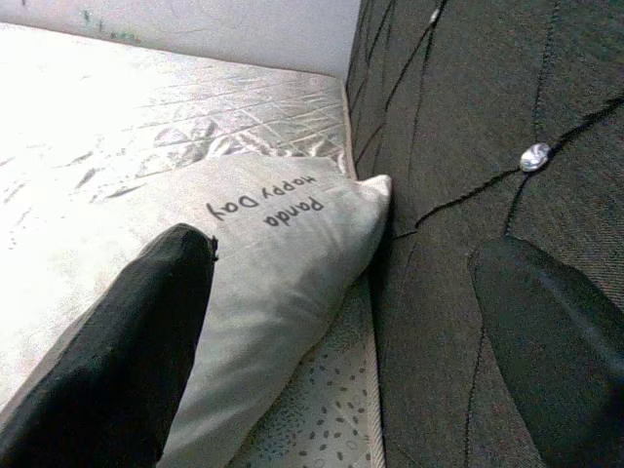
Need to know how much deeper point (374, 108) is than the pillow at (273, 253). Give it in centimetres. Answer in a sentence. Along the optical axis, point (374, 108) is offset behind the pillow at (273, 253) by 30.3 cm.
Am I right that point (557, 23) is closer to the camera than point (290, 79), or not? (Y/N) Y.
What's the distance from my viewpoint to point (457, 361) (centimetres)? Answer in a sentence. From the viewpoint of this photo, point (457, 361) is 28.8 cm away.
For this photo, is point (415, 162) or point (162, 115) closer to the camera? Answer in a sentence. Of point (415, 162) and point (162, 115), the lower depth value goes to point (415, 162).
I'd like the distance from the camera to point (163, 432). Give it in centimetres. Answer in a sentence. The camera's distance to point (163, 432) comes out to 7.6 cm.
